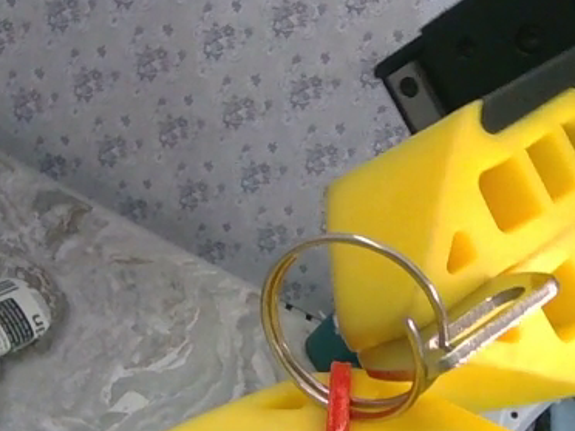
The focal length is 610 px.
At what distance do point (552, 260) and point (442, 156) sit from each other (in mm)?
24

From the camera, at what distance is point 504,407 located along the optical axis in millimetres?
98

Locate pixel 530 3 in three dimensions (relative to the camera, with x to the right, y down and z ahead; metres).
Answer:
(0.055, -0.048, 0.132)

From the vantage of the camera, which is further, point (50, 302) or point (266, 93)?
point (266, 93)

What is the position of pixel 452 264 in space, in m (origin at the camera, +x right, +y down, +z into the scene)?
(0.024, 0.007, 0.087)

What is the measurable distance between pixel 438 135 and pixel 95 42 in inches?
27.55

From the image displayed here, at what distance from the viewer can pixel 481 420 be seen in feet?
0.241

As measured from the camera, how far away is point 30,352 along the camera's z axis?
1.742 feet

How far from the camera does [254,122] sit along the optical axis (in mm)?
737

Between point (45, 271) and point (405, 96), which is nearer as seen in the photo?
point (405, 96)

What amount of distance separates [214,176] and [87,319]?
25.5 cm

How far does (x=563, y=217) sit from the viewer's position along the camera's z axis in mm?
96

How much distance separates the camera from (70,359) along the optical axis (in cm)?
54.7

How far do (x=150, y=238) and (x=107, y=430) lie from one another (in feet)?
0.867

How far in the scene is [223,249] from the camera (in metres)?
0.823

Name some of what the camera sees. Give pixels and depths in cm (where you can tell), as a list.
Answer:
- keyring [347, 312]
- silver key [490, 322]: 7.5 cm

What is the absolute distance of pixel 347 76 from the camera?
696mm

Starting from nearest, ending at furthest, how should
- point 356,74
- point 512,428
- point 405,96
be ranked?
1. point 405,96
2. point 512,428
3. point 356,74
